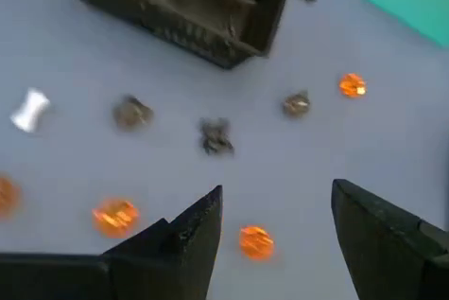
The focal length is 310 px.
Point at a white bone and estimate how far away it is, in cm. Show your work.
Location: (25, 116)
Edge pixels: (19, 128), (41, 92)
Size in pixels = sqrt((41 - 19)**2 + (128 - 92)**2) = 42 px
Actual size ~ 2.6 cm
Depth = focal length * actual size / size in pixels = 310 * 2.6 / 42 = 19.2 cm
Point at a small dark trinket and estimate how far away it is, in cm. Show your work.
Location: (216, 145)
Edge pixels: (216, 121), (218, 153)
Size in pixels = sqrt((218 - 216)**2 + (153 - 121)**2) = 32 px
Actual size ~ 2.5 cm
Depth = focal length * actual size / size in pixels = 310 * 2.5 / 32 = 24.2 cm
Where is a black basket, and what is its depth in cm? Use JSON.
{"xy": [208, 8], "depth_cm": 26.9}
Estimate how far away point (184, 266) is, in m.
0.062
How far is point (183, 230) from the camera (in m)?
0.067
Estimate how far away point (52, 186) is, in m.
0.185
